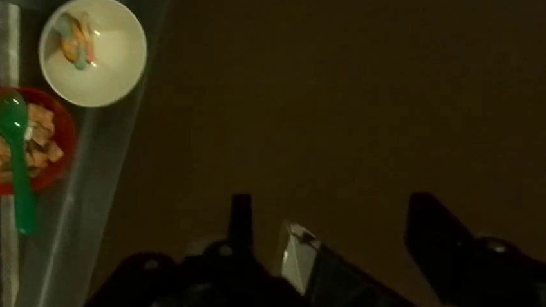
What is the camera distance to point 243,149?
536mm

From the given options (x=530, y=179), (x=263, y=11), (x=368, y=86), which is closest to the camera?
(x=530, y=179)

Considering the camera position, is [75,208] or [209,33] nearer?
[209,33]

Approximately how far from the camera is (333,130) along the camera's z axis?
1.511ft

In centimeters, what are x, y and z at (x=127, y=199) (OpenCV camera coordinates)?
(-21.3, 6.7, 67.7)

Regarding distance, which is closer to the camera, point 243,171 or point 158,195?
point 243,171

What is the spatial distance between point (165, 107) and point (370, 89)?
0.287m

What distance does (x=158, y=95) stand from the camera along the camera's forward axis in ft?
2.023

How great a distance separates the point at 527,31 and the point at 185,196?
0.410 metres

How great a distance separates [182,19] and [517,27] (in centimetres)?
37.0

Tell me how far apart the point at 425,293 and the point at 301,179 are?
0.159 m

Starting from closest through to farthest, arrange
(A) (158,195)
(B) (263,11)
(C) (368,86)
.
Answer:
1. (C) (368,86)
2. (B) (263,11)
3. (A) (158,195)

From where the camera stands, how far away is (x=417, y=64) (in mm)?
406

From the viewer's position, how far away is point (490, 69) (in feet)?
1.211

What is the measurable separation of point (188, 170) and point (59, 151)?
0.156 meters

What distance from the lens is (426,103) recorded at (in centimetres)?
40.2

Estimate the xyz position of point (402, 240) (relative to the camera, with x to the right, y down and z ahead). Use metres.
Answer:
(0.112, 0.076, 0.418)

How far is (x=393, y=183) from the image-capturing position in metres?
0.423

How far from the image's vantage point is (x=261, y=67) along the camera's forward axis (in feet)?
1.675

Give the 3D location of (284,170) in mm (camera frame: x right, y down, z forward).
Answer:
(12, 19, 501)

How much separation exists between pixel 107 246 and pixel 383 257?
1.494 feet

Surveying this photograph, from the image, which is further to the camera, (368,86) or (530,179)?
(368,86)

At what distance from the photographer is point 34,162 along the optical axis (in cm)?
53.9
